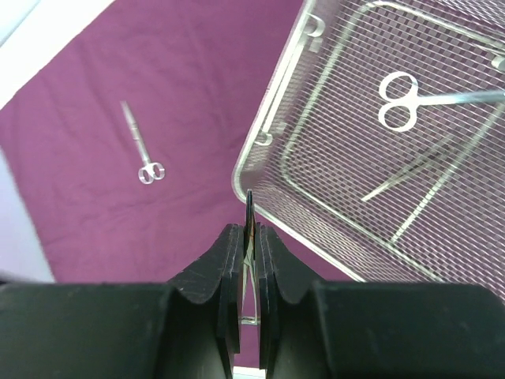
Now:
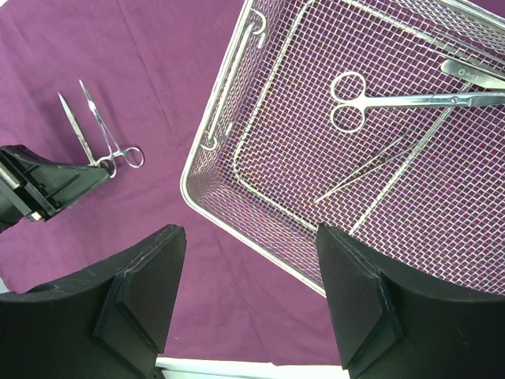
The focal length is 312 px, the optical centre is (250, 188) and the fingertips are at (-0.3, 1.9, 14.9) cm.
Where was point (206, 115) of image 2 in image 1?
[262, 112]
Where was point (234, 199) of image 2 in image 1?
[282, 197]
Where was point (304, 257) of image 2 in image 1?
[350, 254]
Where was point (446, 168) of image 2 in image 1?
[501, 166]
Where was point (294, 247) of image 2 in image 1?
[341, 245]
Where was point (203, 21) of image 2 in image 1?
[258, 32]
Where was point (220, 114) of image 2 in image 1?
[274, 114]
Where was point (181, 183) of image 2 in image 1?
[232, 179]
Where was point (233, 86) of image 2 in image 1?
[287, 88]
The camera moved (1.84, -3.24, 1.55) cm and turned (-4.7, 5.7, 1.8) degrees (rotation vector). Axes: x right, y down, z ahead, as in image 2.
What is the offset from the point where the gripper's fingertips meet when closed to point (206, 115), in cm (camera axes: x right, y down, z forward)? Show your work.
Same point in image 1: (262, 112)
Lens distortion: small
With the camera's turn undone = (262, 112) rotated by (4.7, -5.7, -1.8) degrees = (228, 84)
Parallax in y = 84 - 115 = -31 px
Pixels from centre = 84 - 188 = -104 px
Depth = (focal length · move down - pixels from centre · move ahead) / parallax = (312 · (-3.24) - (-104) · 1.55) / (-31) = (-1010.88 - (-161.2)) / (-31) = -849.68 / (-31) = 27.4 cm
Right of the camera = (x - centre x) · depth / focal length = (206 - 250) · 27.4 / 312 = -3.9 cm
Down from the camera = (y - centre y) · depth / focal length = (115 - 188) · 27.4 / 312 = -6.4 cm
From the fingertips = (right, down, depth) - fingertips = (-3.9, -6.4, 27.4) - (-0.3, 1.9, 14.9) = (-3.6, -8.3, 12.5) cm
Between the fingers? no
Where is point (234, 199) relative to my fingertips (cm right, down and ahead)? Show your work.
Same point in image 1: (282, 197)
Lens distortion: small
With the camera's turn undone = (282, 197) rotated by (4.7, -5.7, -1.8) degrees = (251, 171)
Parallax in y = 171 - 199 = -28 px
Pixels from centre = 171 - 188 = -17 px
Depth = (focal length · move down - pixels from centre · move ahead) / parallax = (312 · (-3.24) - (-17) · 1.55) / (-28) = (-1010.88 - (-26.35)) / (-28) = -984.53 / (-28) = 35.2 cm
Right of the camera = (x - centre x) · depth / focal length = (234 - 250) · 35.2 / 312 = -1.8 cm
Down from the camera = (y - centre y) · depth / focal length = (199 - 188) · 35.2 / 312 = 1.2 cm
From the fingertips = (right, down, depth) - fingertips = (-1.8, 1.2, 35.2) - (-0.3, 1.9, 14.9) = (-1.5, -0.7, 20.3) cm
Between the fingers? no
